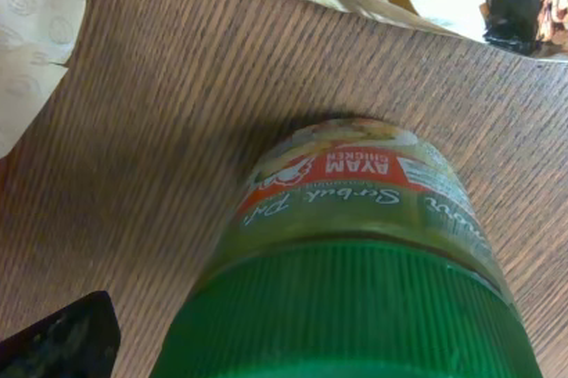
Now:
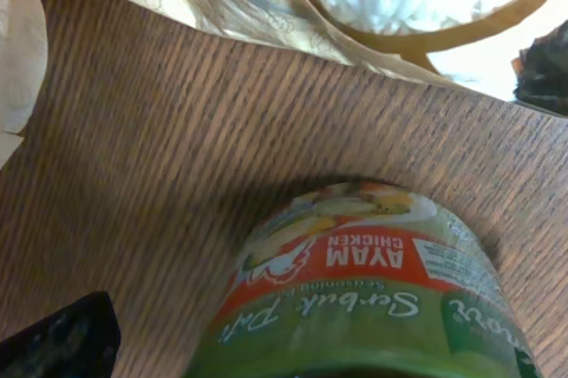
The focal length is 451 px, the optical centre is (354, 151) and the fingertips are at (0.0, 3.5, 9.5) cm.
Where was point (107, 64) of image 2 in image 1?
[130, 10]
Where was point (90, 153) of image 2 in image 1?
[114, 90]
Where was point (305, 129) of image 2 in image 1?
[305, 71]
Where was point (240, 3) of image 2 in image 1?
out of view
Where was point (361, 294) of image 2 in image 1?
[354, 189]
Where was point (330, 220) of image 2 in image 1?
[327, 143]
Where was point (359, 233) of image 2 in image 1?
[352, 151]
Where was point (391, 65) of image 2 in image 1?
[381, 9]
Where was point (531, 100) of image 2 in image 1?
[498, 43]
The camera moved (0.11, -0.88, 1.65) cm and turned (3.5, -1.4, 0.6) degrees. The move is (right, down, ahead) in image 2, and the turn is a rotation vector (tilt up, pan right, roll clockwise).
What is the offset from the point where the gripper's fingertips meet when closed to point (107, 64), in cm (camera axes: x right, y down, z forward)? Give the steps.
Same point in image 1: (130, 10)
Lens distortion: small
Without the rotation = (130, 10) rotated by (-3.5, 1.4, -0.6) degrees = (146, 43)
Disparity in x = 146 - 107 = 39 px
Pixels from centre = 146 - 354 = -208 px
Depth = (focal length × move right - pixels from centre × move ahead) / disparity = (451 × 0.11 - (-208) × 1.65) / 39 = (49.61 - (-343.2)) / 39 = 392.81 / 39 = 10.1 cm
Right of the camera = (x - centre x) × depth / focal length = (107 - 354) × 10.1 / 451 = -5.5 cm
Down from the camera = (y - centre y) × depth / focal length = (64 - 151) × 10.1 / 451 = -1.9 cm
From the fingertips = (right, down, depth) - fingertips = (-5.5, -1.9, 10.1) - (0.0, 3.5, 9.5) = (-5.5, -5.4, 0.6) cm
Between the fingers? no
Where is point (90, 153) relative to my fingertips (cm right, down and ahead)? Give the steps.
Same point in image 1: (114, 90)
Lens distortion: small
Without the rotation = (114, 90) rotated by (-3.5, 1.4, -0.6) degrees = (129, 121)
Disparity in x = 129 - 90 = 39 px
Pixels from centre = 129 - 354 = -225 px
Depth = (focal length × move right - pixels from centre × move ahead) / disparity = (451 × 0.11 - (-225) × 1.65) / 39 = (49.61 - (-371.25)) / 39 = 420.86 / 39 = 10.8 cm
Right of the camera = (x - centre x) × depth / focal length = (90 - 354) × 10.8 / 451 = -6.3 cm
Down from the camera = (y - centre y) × depth / focal length = (153 - 151) × 10.8 / 451 = 0.0 cm
From the fingertips = (right, down, depth) - fingertips = (-6.3, 0.0, 10.8) - (0.0, 3.5, 9.5) = (-6.3, -3.5, 1.3) cm
Between the fingers? no
